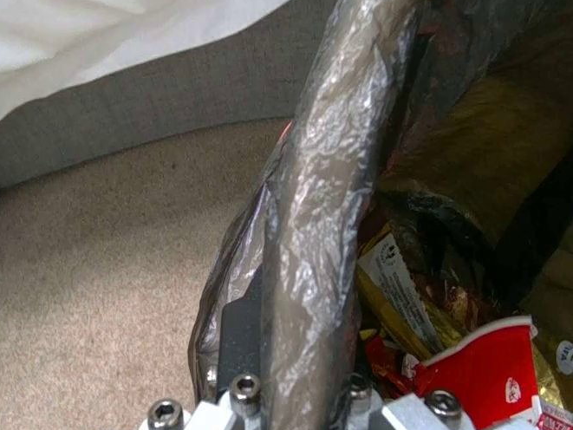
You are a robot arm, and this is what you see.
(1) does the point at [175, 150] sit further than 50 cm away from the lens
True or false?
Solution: True.
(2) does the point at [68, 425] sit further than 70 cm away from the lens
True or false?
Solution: False.
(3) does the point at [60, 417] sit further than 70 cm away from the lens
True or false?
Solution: False.
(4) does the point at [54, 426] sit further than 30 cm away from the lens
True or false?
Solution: True.
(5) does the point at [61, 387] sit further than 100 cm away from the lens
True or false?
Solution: False.
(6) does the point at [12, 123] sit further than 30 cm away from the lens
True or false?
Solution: True.
